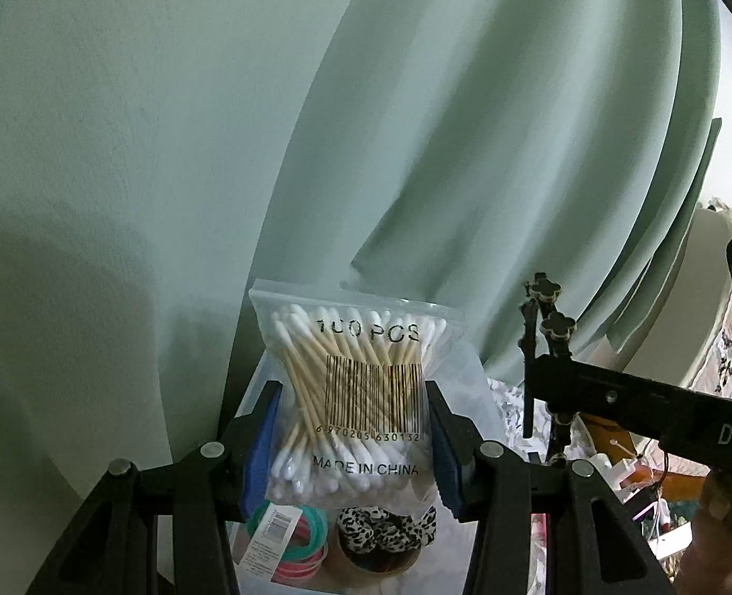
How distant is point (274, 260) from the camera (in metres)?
0.413

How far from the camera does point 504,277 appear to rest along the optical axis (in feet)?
1.556

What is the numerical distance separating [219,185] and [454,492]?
0.225 meters

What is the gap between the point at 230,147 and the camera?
0.192 meters

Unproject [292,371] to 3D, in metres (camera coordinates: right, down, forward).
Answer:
(-0.025, 0.025, 0.105)

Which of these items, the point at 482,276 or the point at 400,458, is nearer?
the point at 400,458

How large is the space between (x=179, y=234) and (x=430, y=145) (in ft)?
1.135

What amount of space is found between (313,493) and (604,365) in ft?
2.241

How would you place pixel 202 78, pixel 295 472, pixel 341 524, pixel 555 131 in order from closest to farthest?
pixel 295 472 < pixel 202 78 < pixel 341 524 < pixel 555 131

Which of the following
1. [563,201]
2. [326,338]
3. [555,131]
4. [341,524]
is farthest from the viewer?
[563,201]

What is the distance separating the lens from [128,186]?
0.132m

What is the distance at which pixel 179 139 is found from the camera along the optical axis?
5.93 inches

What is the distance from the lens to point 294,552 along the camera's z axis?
0.627ft

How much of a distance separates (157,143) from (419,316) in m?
0.165

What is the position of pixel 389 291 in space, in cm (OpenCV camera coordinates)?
(3.9, -0.9, 52.6)

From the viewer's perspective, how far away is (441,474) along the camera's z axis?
8.5 centimetres

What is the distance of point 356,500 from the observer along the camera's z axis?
0.304ft

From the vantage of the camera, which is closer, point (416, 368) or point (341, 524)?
point (416, 368)

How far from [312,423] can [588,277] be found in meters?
0.488

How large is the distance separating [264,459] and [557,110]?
1.560ft

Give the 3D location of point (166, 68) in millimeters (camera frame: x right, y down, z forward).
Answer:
(-102, -122, 113)

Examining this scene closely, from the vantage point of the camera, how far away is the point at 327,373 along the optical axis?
0.346 feet

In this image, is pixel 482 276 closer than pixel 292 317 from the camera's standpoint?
No
